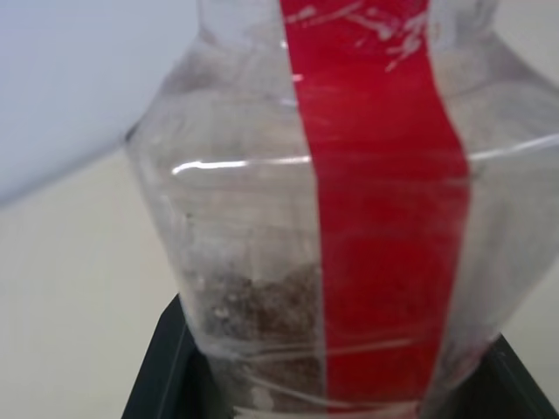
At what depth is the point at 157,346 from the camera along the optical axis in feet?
0.203

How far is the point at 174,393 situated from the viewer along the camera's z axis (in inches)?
2.13
